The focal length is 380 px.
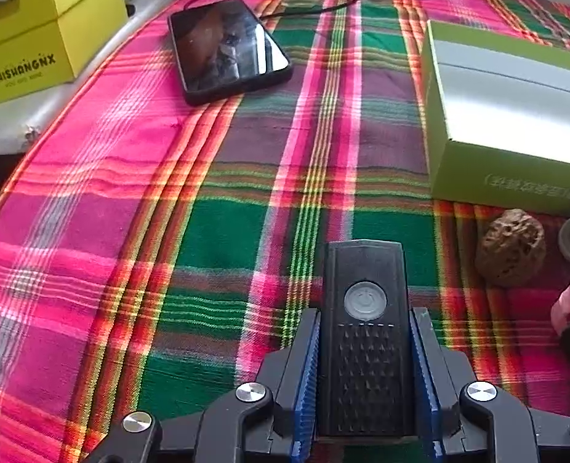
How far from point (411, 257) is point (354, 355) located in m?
0.06

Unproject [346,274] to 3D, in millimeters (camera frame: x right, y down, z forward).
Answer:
(19, 13, 116)

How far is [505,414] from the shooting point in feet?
0.20

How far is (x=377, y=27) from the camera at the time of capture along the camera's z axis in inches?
11.48

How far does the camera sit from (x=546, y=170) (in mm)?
133

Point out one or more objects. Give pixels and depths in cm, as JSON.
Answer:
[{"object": "plaid cloth", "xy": [118, 236], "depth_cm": 17.1}, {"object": "black remote", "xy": [364, 334], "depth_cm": 10.4}]

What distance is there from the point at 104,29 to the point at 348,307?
0.37m

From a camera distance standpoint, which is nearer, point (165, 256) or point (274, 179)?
point (165, 256)

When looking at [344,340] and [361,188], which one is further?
[361,188]

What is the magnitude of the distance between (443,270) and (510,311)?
33 mm

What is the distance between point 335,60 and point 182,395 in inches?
9.22

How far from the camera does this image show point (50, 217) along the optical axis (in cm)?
18.3

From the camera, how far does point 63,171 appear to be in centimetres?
20.5

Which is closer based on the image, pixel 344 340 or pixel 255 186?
pixel 344 340

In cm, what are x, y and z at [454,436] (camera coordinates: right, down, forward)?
(3.3, 4.3, 6.4)

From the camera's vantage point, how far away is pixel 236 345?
13.5 cm

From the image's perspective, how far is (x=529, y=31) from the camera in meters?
0.31

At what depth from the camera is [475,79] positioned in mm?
230
